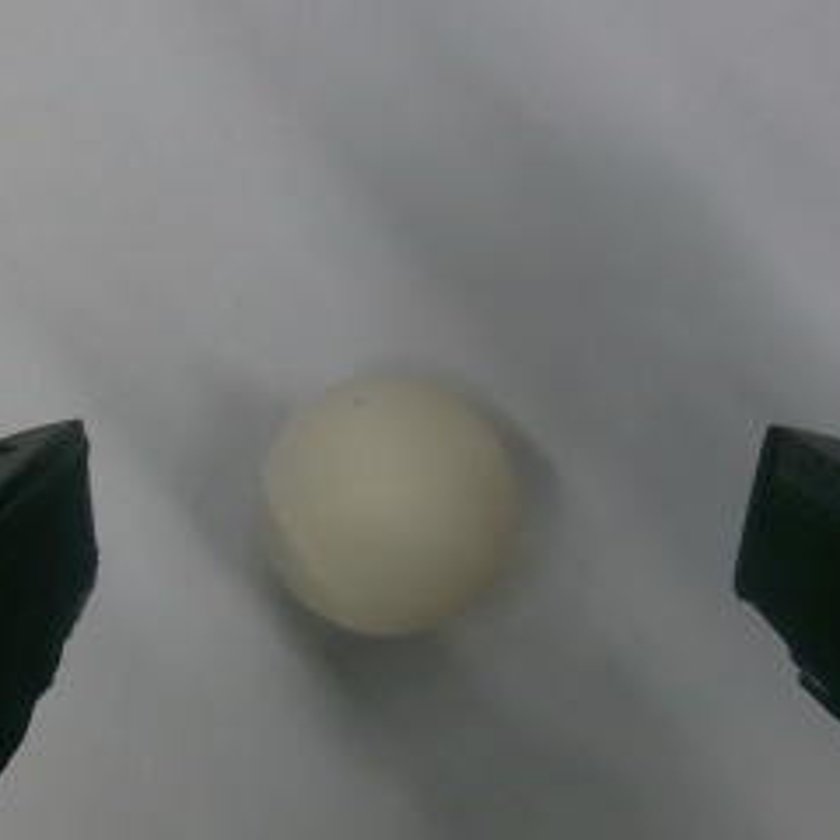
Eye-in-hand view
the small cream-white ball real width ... 3.8 cm
